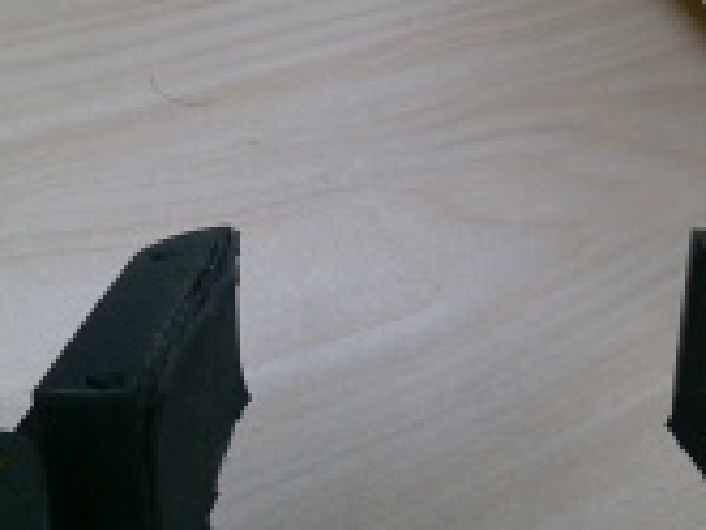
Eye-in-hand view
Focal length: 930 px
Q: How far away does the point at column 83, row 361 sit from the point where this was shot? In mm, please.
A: The depth is 78 mm.
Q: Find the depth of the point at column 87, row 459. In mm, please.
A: That's 74 mm.
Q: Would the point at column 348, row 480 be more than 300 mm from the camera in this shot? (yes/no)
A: No.
